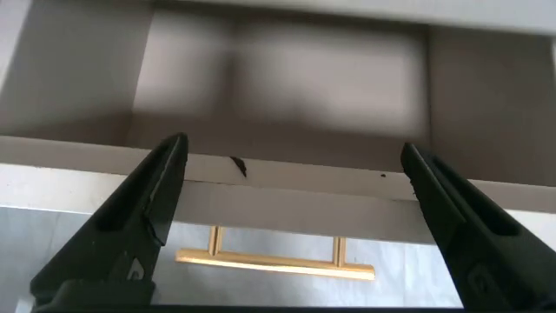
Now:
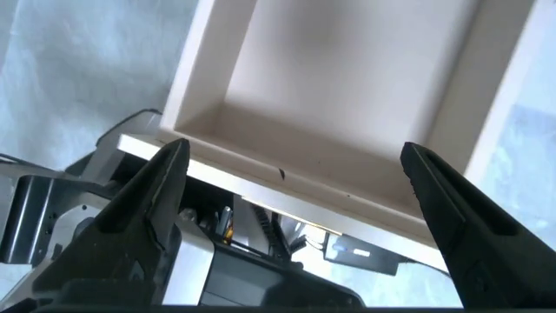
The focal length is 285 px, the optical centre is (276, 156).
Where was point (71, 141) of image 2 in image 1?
out of view
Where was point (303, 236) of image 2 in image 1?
out of view
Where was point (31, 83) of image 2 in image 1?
out of view
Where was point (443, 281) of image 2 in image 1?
out of view
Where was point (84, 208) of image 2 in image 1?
out of view
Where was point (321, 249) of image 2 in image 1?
out of view
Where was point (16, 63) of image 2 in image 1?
out of view
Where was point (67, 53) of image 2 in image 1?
out of view
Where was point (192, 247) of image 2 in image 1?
out of view
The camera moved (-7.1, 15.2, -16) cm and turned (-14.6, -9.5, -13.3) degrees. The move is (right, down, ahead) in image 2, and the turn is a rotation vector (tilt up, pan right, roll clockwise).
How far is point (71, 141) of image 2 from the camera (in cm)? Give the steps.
In image 1: out of view, so can't triangulate
Estimated depth ≈ 92.7 cm
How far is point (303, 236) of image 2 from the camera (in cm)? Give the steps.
In image 1: out of view, so can't triangulate
Estimated depth ≈ 81.8 cm
